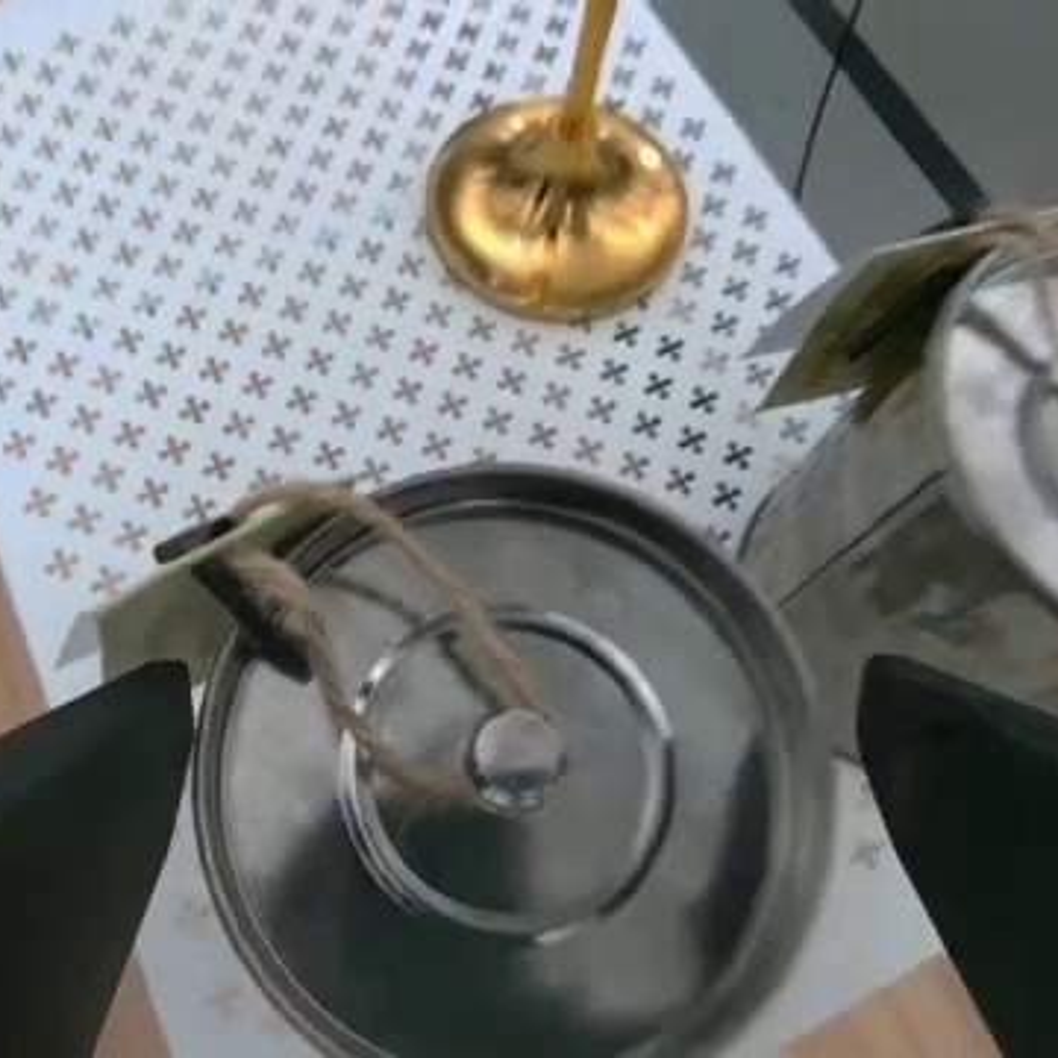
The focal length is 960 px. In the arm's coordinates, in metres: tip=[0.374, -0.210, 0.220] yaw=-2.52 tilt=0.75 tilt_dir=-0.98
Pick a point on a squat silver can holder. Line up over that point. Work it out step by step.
Squat silver can holder: at (495, 747)
Where the gripper would land: (534, 699)
Gap right in the picture ≈ -0.004 m
Gap up in the picture ≈ -0.006 m
Picture right, in the arm's axes = (cos(yaw), sin(yaw)) = (cos(-2.52), sin(-2.52)) = (-0.813, -0.582)
Picture up, in the arm's axes = (-sin(yaw), cos(yaw)) = (0.582, -0.813)
Move = gap right × picture right + gap up × picture up = -0.004 × (-0.813, -0.582) + (-0.006) × (0.582, -0.813) = (0.000, 0.007) m
Goal = tip + move = (0.374, -0.210) + (0.000, 0.007) = (0.374, -0.203) m
Length of the move = √(0.000² + 0.007²) = 0.007 m
Lined up already (within 0.02 m)? 0.007 < 0.02, so yes
